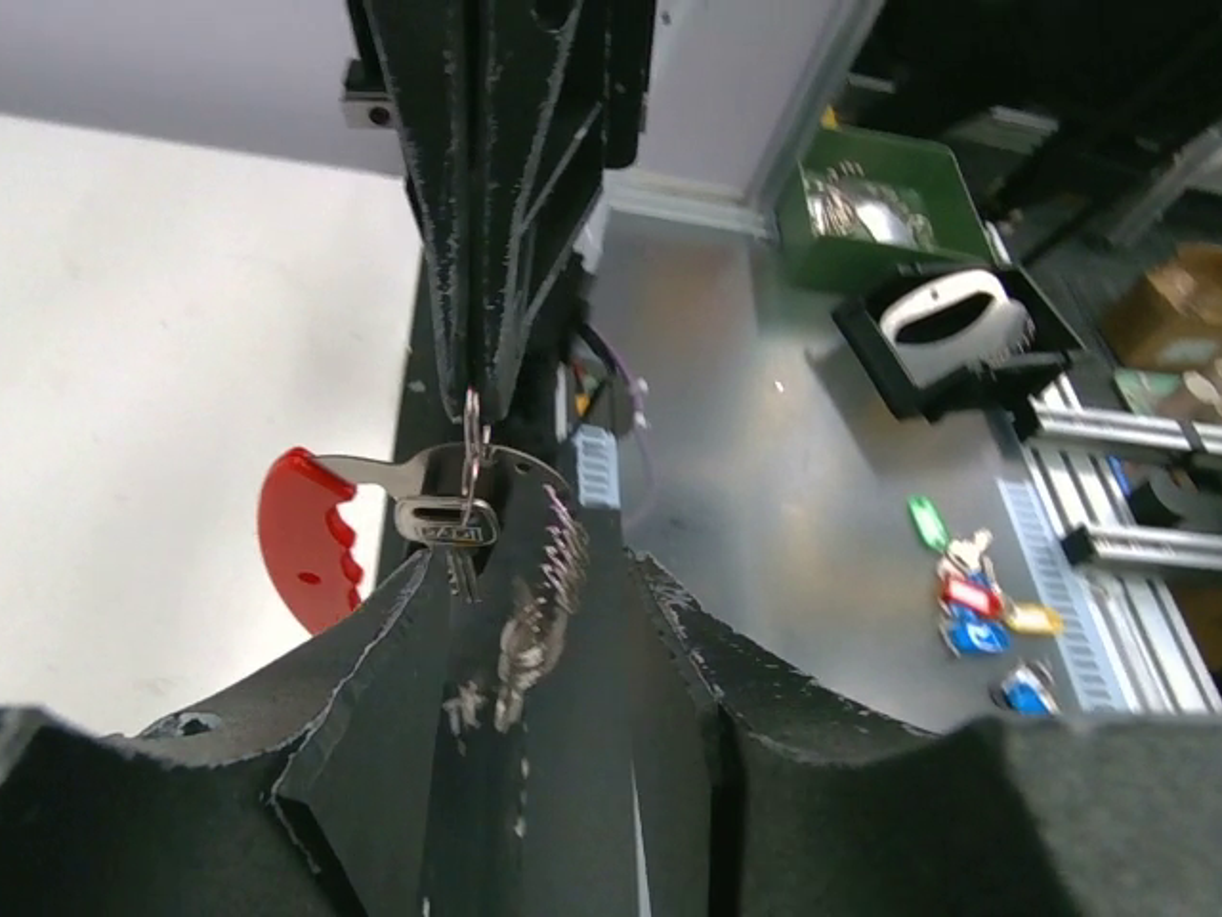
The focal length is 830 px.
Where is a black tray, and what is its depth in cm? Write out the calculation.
Location: (999, 383)
Opposite edges: (917, 266), (1006, 410)
Apparent size = √((1006 − 917)² + (410 − 266)²) = 169 px
Actual size ≈ 15.0 cm
Depth = focal length × actual size / apparent size = 830 × 15.0 / 169 = 73.7 cm
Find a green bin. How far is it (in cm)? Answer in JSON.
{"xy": [837, 266], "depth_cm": 76.9}
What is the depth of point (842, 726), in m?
0.071
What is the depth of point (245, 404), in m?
0.591
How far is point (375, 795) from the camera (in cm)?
8.2
